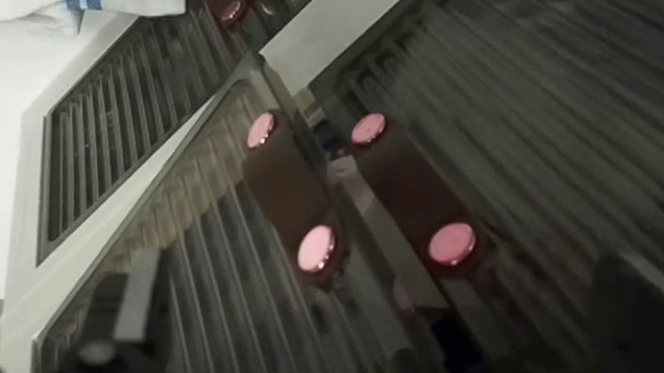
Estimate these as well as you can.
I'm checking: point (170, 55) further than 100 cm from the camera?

No

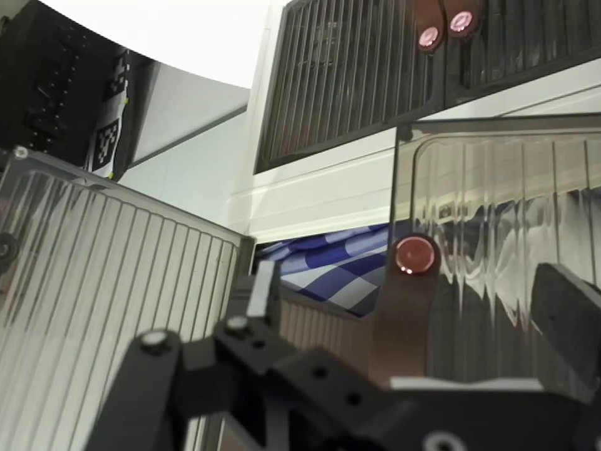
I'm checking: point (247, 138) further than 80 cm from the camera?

No

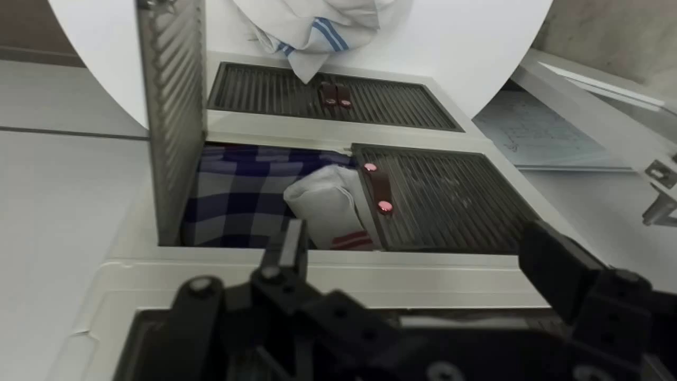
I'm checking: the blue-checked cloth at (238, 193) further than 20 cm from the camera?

Yes

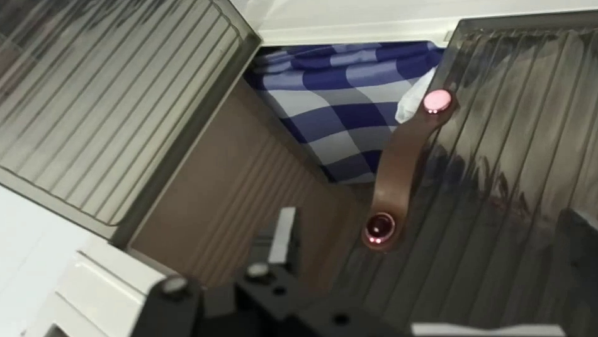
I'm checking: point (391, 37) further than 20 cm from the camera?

Yes

